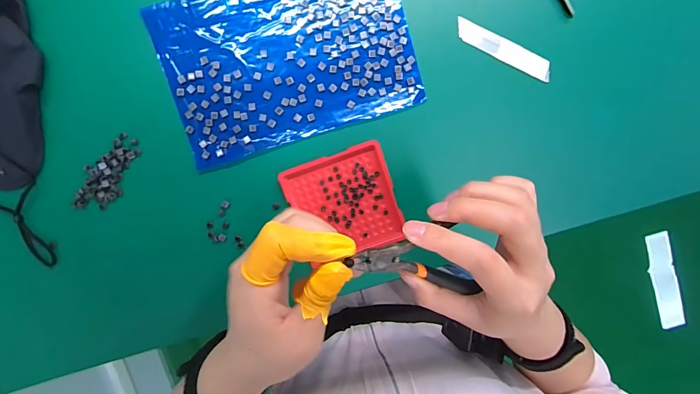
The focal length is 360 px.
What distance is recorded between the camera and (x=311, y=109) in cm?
34.3

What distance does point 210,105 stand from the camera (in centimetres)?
34.1

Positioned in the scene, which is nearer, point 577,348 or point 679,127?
point 577,348

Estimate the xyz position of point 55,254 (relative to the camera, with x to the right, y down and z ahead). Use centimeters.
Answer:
(-29.4, 5.8, 36.0)

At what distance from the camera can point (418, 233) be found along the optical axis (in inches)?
7.98

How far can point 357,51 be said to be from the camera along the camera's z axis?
0.34 m

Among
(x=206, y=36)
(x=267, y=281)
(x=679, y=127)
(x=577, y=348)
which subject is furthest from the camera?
(x=679, y=127)

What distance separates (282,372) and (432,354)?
0.17 m

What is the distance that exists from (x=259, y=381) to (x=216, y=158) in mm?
207

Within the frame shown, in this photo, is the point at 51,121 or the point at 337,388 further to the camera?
the point at 51,121

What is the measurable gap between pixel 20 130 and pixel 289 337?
0.33m

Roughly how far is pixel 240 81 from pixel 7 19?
0.20 metres

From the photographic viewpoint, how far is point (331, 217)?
1.159 feet

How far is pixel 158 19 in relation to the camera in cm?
33.1

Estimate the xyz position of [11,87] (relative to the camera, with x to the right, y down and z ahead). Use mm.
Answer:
(-299, -97, 319)

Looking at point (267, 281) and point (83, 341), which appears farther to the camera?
point (83, 341)

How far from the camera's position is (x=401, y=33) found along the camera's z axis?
13.28 inches

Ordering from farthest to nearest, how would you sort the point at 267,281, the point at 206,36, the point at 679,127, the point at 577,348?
1. the point at 679,127
2. the point at 206,36
3. the point at 577,348
4. the point at 267,281

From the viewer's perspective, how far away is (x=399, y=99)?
0.34 metres

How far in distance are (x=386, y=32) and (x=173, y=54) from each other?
0.653 ft

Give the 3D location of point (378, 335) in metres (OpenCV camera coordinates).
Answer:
(0.030, 0.148, 0.386)

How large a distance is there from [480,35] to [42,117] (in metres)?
0.42

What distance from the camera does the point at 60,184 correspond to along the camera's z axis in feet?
1.17
